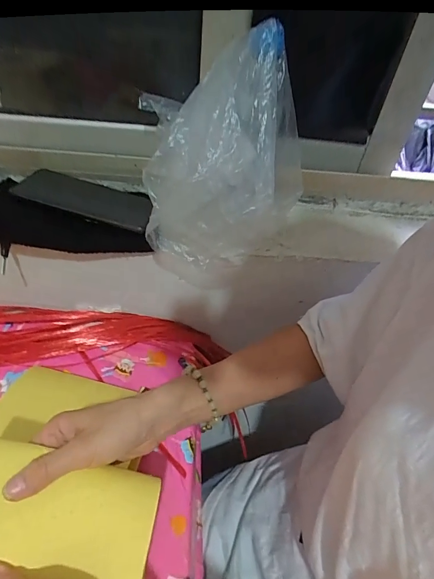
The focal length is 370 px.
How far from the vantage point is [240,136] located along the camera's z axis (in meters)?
0.333

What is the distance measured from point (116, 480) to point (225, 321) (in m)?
0.302

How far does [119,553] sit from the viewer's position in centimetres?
27.2

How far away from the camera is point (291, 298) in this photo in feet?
1.746

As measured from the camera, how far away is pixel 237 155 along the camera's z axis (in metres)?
0.336

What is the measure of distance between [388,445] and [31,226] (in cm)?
40.3

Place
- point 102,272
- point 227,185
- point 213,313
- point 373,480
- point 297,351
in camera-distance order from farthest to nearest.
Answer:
1. point 213,313
2. point 102,272
3. point 297,351
4. point 227,185
5. point 373,480

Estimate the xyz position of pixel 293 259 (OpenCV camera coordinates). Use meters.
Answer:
(0.099, -0.038, 0.477)

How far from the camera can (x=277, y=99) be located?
345 millimetres

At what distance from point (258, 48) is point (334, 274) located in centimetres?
28.5

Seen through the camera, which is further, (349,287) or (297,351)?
(349,287)

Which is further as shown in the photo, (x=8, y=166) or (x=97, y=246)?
(x=8, y=166)

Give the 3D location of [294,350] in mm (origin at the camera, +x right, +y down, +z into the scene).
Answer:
(84, 66, 401)

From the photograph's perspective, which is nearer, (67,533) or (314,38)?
(67,533)

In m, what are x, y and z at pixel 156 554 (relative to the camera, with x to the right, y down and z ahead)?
(-0.058, 0.252, 0.353)

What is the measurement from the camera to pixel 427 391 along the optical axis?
0.756ft

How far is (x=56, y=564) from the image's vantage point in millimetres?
255

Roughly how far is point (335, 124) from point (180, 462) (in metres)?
0.462

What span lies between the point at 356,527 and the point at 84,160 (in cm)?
48.2

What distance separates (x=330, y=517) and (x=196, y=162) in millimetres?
326

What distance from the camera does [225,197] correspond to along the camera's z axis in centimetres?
35.5

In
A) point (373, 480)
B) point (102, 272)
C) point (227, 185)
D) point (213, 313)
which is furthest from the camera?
point (213, 313)

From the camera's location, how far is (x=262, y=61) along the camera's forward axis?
1.046 feet
